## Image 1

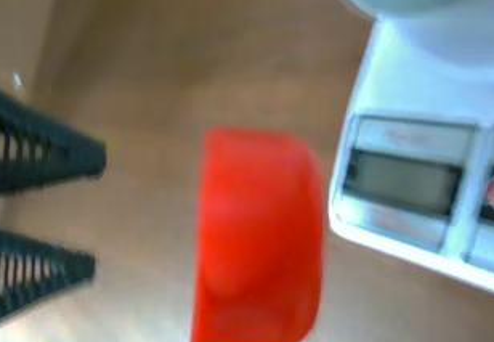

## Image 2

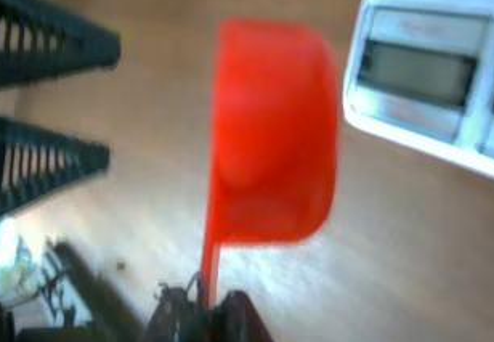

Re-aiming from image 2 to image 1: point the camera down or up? up
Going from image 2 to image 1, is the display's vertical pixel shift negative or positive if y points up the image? negative
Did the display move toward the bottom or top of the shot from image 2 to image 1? bottom
